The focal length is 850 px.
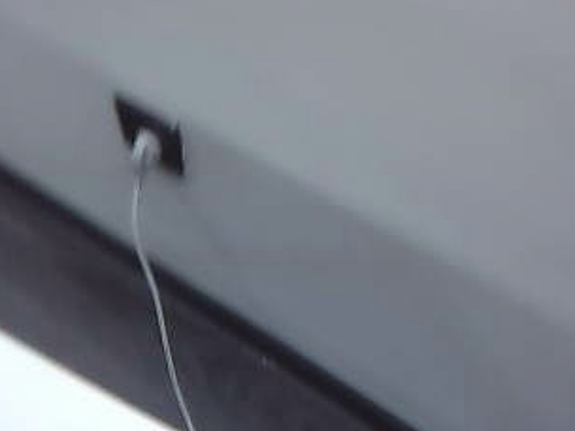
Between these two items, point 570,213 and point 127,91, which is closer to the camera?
point 570,213

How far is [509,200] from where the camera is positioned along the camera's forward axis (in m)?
0.676

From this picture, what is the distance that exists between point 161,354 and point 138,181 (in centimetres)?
28.4

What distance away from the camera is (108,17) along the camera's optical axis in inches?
33.06

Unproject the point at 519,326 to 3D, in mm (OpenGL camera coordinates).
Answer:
(212, -102, -783)

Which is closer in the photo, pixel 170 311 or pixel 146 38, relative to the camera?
pixel 146 38

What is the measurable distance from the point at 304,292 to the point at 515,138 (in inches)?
16.85

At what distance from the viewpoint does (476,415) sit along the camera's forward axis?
0.954m

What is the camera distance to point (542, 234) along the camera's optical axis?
68.0 cm

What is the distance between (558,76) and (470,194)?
0.155 meters

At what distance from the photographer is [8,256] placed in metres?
1.293

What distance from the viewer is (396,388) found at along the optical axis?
102.9 centimetres

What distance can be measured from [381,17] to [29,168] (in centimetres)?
78.2

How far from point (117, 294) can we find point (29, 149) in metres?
0.243

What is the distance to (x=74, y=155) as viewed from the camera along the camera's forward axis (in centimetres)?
112.8

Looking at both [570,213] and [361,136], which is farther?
[361,136]

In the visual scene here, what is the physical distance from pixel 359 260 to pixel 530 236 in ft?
0.727

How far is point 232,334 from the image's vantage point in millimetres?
1197

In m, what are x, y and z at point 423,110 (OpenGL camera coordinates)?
(0.105, 0.082, -0.663)

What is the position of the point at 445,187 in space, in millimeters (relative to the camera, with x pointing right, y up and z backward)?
(132, 24, -712)

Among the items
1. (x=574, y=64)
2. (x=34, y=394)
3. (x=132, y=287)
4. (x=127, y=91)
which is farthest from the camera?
(x=132, y=287)

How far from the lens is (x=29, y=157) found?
1228mm

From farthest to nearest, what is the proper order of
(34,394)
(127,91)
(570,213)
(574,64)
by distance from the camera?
(127,91), (570,213), (574,64), (34,394)
